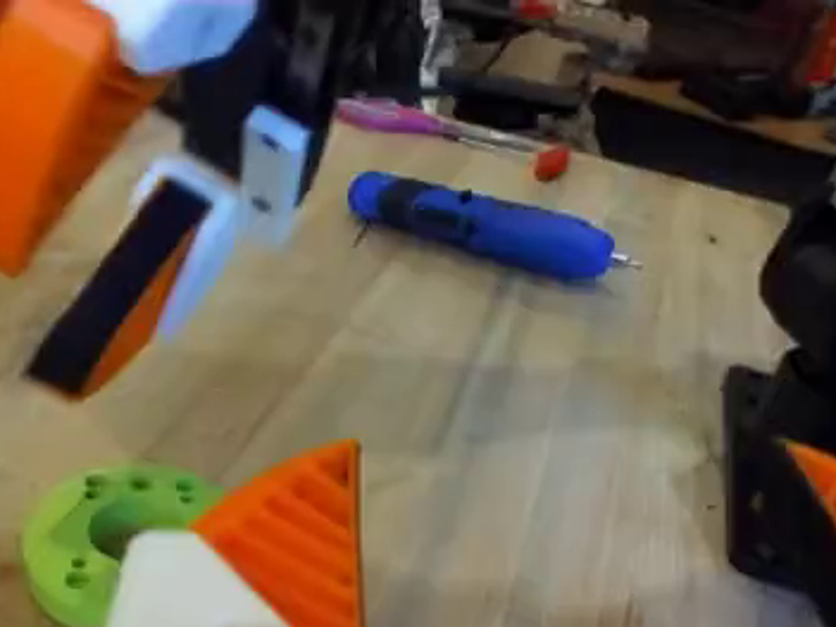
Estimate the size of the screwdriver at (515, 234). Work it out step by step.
True span ≈ 23.9 cm
Endpoints: (348, 193), (636, 265)
Span in the image = √((636 − 348)² + (265 − 193)²) = 297 px
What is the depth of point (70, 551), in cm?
34.4
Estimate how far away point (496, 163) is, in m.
0.849
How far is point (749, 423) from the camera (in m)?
0.507
